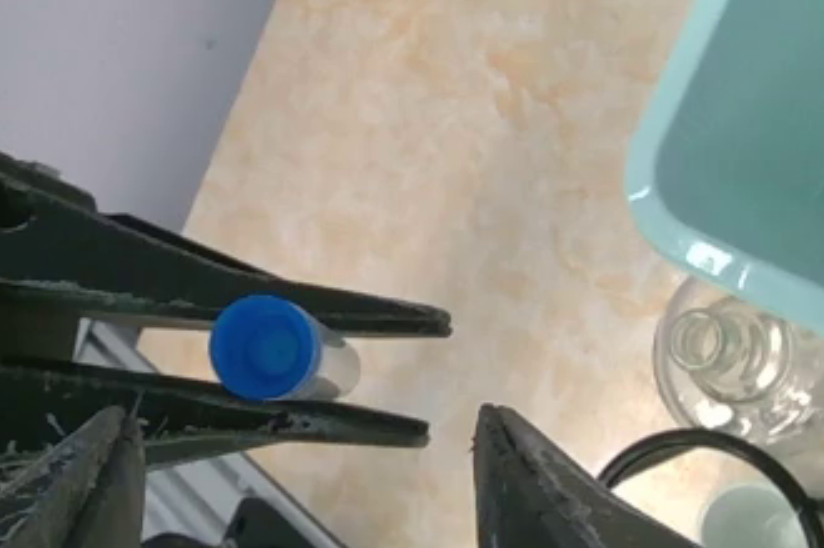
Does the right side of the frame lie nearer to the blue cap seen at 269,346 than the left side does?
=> no
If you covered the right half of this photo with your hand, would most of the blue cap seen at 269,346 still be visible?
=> yes
